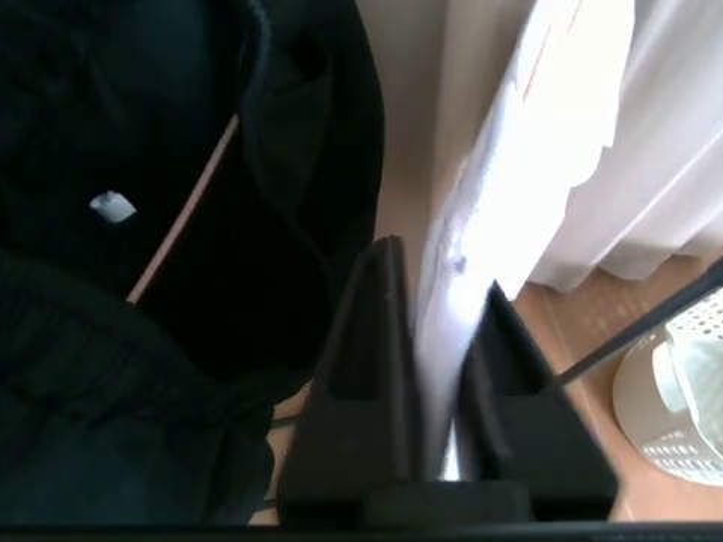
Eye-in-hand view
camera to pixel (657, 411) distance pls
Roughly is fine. ~0.87 m
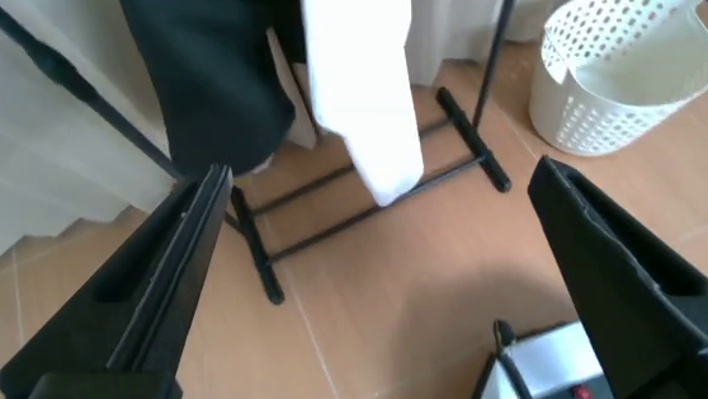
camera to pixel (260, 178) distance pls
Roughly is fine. ~1.35 m
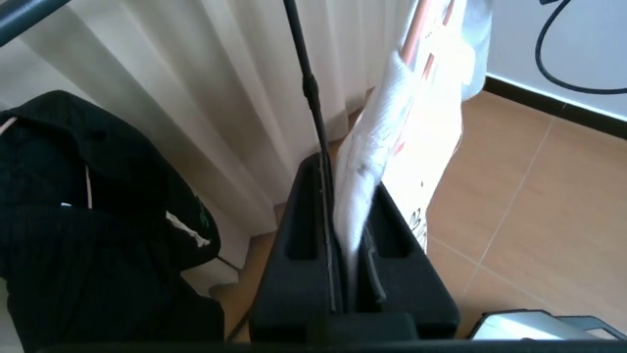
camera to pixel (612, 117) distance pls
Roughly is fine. ~1.26 m
